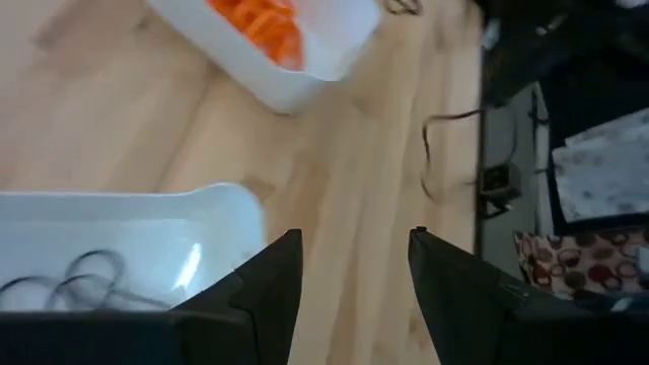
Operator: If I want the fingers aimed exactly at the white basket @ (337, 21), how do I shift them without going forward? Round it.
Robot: left 0.00m and up 0.10m
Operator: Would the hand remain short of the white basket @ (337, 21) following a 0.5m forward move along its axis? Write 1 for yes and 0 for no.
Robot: 0
